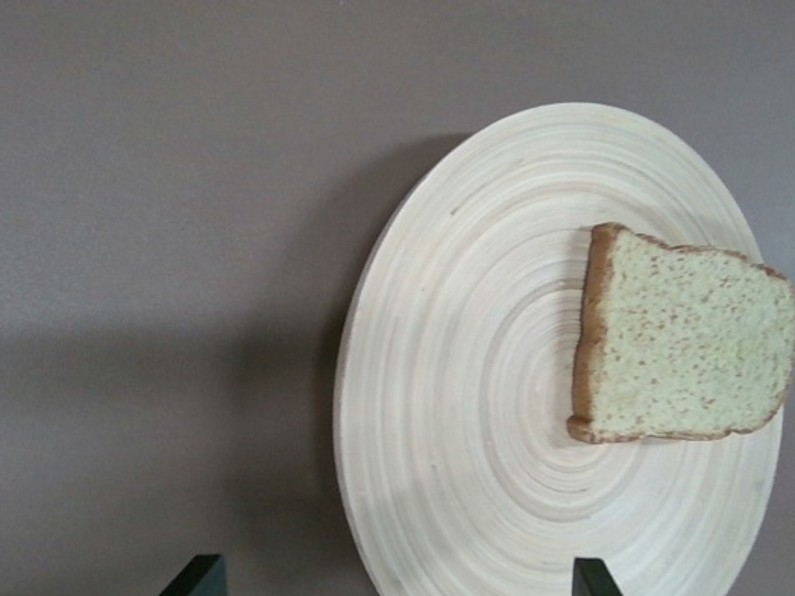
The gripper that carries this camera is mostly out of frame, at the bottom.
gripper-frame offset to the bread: right by 15.0 cm, then up by 6.7 cm, then forward by 17.3 cm
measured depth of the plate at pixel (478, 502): 29.1 cm
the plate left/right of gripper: right
